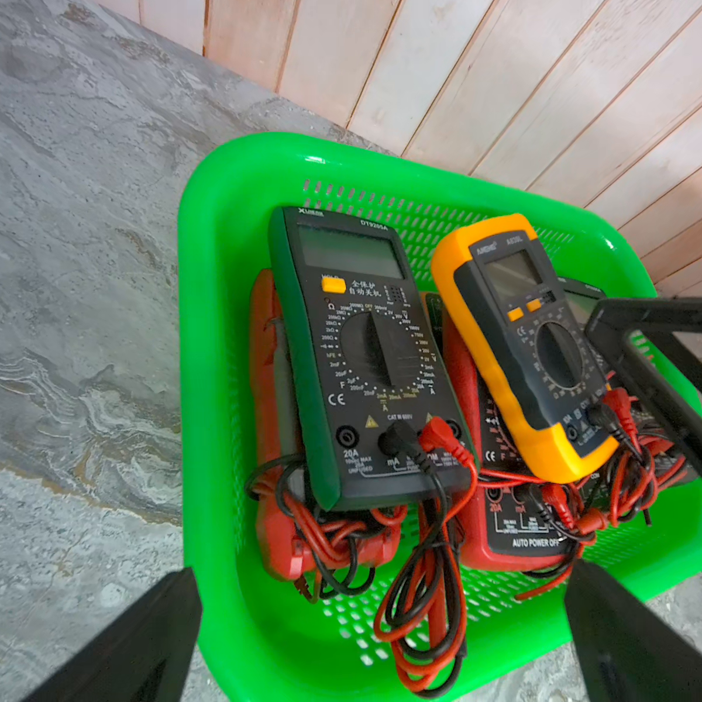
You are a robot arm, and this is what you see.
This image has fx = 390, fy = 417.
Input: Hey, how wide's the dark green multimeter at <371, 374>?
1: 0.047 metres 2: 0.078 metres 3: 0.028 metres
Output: 2
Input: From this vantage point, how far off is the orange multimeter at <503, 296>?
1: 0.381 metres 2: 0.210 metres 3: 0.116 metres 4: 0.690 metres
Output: 2
